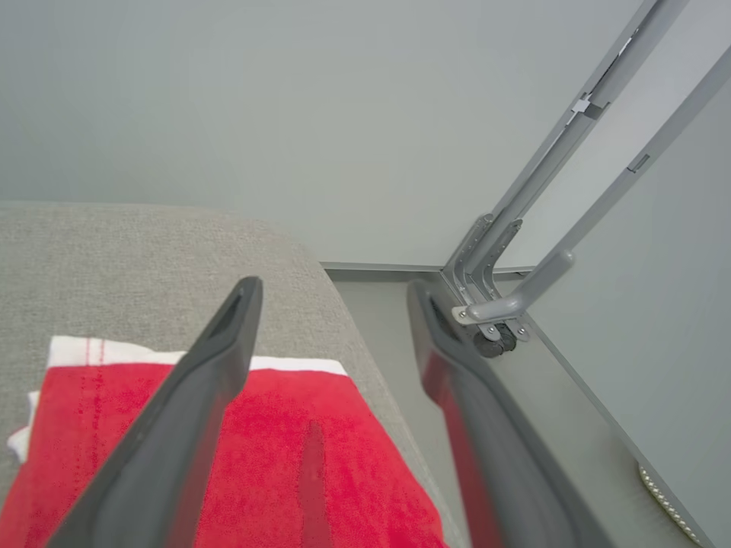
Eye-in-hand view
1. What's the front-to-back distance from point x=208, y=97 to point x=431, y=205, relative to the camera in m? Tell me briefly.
by 0.295 meters
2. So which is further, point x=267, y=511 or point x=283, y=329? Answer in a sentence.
It would be point x=283, y=329.
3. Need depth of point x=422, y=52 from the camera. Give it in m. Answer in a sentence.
It's roughly 0.524 meters from the lens.
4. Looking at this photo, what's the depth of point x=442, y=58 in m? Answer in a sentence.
It's about 0.541 meters away.
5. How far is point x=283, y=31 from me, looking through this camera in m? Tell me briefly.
Roughly 0.439 meters.
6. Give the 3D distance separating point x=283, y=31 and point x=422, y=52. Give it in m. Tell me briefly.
roughly 0.199 meters
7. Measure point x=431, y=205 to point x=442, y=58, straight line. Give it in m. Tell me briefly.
0.272 meters
